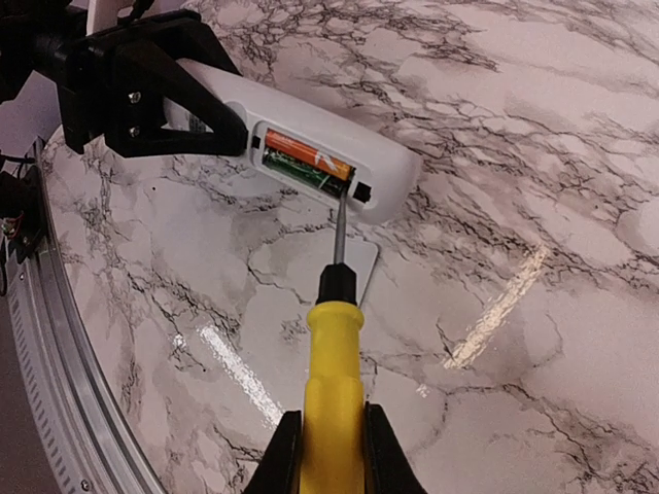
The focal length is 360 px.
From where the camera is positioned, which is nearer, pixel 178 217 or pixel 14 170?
pixel 178 217

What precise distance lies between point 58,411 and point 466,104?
1.403 ft

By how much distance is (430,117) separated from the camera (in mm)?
228

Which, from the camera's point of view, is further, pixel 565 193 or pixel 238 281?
pixel 238 281

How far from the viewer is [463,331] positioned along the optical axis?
0.17m

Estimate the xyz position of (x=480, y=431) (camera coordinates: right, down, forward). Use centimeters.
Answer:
(7.9, 9.3, 14.7)

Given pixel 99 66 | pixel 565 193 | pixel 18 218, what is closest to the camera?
pixel 99 66

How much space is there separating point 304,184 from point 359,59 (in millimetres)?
175

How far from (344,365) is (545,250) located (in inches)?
5.61

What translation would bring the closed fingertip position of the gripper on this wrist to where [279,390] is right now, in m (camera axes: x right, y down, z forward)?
(-0.026, 0.032, 0.096)

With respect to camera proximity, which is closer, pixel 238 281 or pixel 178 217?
pixel 238 281

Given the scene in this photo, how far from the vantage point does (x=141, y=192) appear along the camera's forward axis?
30.1cm

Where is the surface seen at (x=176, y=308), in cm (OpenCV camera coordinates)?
(-10.3, 4.5, 23.5)

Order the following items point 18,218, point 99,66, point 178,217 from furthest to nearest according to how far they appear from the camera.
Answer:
point 18,218 > point 178,217 > point 99,66

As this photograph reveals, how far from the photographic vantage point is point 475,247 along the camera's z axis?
185 millimetres

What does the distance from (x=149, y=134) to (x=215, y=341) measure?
0.13 metres

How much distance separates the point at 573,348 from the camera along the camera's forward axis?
146 mm

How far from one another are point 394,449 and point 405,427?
0.11 metres

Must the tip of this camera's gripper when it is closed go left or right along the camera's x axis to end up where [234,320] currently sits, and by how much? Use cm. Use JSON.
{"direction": "left", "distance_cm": 5.7}

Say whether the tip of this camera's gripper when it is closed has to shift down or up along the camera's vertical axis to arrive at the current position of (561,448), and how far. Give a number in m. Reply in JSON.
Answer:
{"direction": "down", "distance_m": 0.050}

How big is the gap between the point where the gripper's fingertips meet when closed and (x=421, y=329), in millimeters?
98

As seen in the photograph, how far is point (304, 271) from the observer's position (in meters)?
0.21

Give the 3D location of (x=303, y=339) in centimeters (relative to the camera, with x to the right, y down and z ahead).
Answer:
(-1.0, 5.4, 19.7)

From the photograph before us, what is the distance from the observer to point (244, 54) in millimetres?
338

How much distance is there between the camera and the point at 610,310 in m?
0.14

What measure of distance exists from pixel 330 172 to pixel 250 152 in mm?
42

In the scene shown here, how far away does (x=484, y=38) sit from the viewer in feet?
0.80
